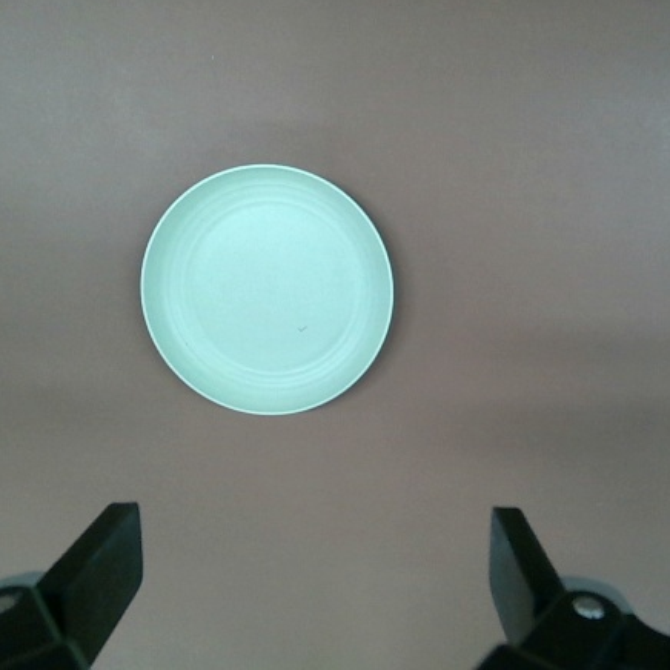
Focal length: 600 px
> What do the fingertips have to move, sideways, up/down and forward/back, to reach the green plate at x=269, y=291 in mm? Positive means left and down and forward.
(69, -26, 391)
